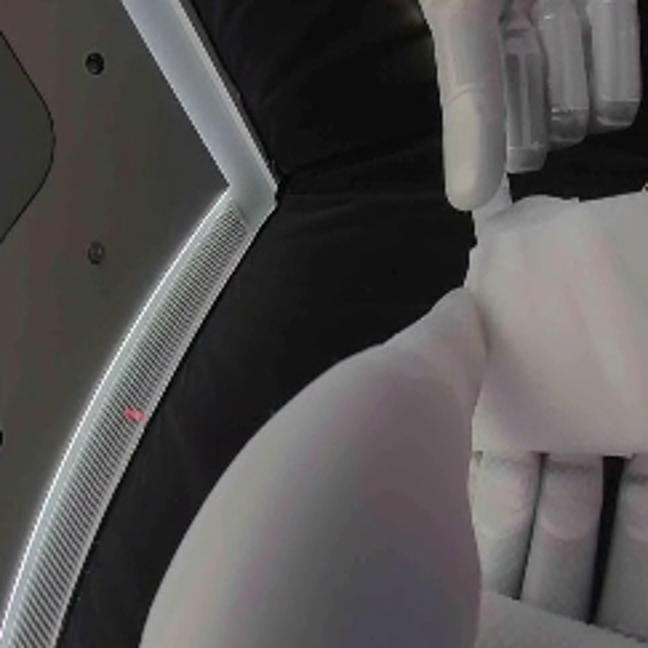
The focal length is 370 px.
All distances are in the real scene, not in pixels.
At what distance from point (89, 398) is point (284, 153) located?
117.4 cm

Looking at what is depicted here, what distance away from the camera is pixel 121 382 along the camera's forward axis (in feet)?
4.345

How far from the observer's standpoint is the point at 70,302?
1.178 metres

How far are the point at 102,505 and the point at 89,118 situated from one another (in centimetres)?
117.7

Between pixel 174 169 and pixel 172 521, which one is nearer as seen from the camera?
pixel 172 521

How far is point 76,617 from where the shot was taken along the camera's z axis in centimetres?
110.7

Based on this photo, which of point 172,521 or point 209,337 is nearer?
point 172,521

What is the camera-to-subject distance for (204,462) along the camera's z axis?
42.77 inches

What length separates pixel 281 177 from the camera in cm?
178.6

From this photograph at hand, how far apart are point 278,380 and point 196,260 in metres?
0.719

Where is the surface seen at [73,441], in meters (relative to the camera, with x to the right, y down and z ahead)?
(-0.971, 0.311, 1.193)

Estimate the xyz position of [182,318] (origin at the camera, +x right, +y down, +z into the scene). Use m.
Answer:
(-0.603, -0.031, 1.509)

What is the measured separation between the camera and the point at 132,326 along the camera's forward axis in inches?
53.19

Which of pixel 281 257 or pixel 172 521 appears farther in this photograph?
pixel 281 257

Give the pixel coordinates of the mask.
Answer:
[585, 332]

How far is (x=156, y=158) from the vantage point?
1368 millimetres

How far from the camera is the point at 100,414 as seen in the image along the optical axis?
1.266 metres

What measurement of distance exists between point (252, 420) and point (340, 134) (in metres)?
0.946
